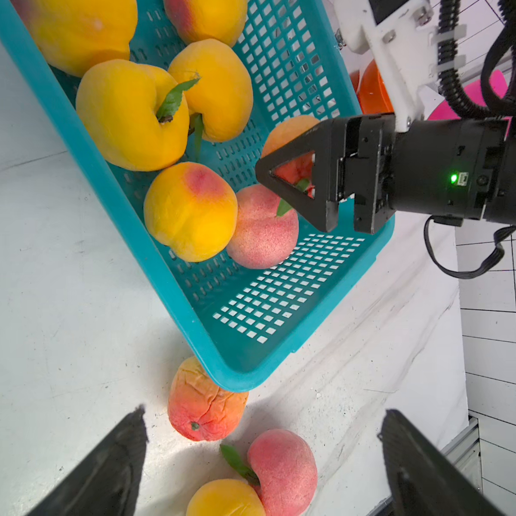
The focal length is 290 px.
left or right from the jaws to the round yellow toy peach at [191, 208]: left
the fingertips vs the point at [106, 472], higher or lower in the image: higher
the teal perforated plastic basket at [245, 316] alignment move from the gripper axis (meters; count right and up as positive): [-0.007, -0.073]
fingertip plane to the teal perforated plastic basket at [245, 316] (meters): 0.148
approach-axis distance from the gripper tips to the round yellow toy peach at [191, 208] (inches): 6.0
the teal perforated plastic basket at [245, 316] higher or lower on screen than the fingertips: higher
